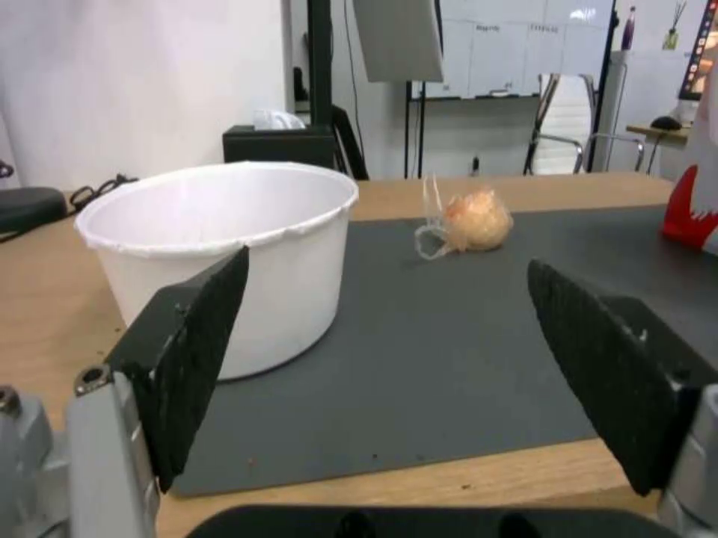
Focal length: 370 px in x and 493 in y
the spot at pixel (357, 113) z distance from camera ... 2.97 m
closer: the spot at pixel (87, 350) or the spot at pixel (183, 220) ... The spot at pixel (87, 350)
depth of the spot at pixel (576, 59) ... 2.95 m
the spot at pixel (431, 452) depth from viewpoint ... 0.23 m
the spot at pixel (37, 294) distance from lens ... 0.39 m
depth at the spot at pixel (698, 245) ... 0.50 m
